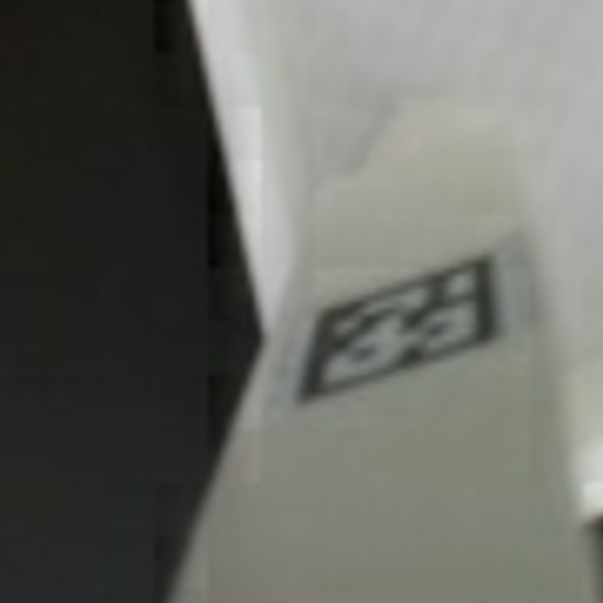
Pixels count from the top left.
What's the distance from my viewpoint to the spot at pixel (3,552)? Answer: 8.4in.
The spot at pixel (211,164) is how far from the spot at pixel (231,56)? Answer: 0.7in.
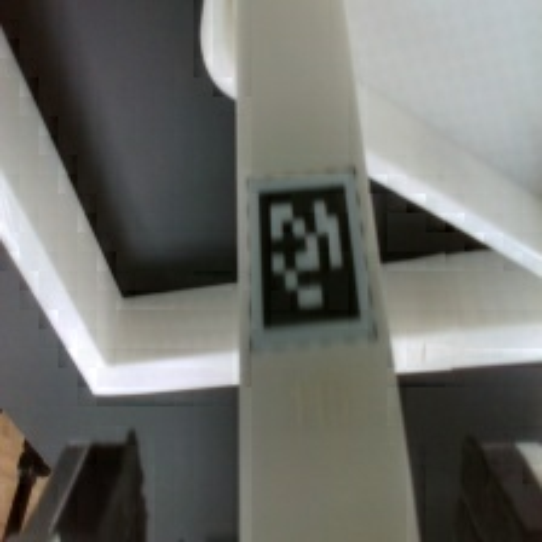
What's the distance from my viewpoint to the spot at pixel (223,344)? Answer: 8.9in.
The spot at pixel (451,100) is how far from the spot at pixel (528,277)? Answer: 3.1in.
